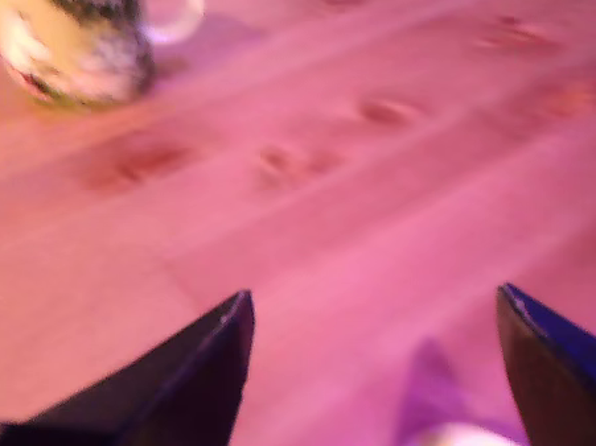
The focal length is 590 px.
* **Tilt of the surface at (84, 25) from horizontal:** 79 deg
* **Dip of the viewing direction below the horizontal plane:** 45 deg
